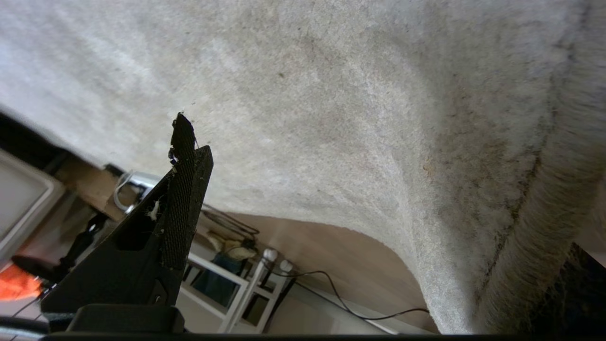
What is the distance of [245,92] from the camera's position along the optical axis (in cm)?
28.7

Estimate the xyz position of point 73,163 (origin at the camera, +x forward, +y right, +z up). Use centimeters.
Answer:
(129.7, -97.3, 5.5)

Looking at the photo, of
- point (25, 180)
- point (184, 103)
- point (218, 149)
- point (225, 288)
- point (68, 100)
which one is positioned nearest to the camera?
point (184, 103)

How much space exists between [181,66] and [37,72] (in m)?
0.402

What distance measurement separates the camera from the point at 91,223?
5.401 feet

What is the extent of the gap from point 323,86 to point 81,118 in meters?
0.677

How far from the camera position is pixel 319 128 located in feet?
0.934

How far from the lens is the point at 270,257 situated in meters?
1.217

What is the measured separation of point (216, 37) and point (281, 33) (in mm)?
63

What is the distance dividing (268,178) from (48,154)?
4.041ft

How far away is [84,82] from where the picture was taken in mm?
460

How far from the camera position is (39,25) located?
1.166ft

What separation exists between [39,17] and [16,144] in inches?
47.95

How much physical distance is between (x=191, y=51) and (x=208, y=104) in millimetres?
83

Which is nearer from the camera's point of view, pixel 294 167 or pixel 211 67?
pixel 211 67

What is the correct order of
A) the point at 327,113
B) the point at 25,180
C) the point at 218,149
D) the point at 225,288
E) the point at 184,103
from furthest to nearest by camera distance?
the point at 225,288
the point at 25,180
the point at 218,149
the point at 184,103
the point at 327,113

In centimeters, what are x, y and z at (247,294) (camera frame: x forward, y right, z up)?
(114.1, -20.6, -44.0)

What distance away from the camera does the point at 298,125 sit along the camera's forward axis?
0.298m

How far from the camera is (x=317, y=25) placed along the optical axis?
0.185 metres

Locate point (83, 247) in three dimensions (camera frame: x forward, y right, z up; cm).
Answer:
(161.4, -115.5, -37.6)

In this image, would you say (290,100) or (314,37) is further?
(290,100)

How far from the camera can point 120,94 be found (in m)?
0.436
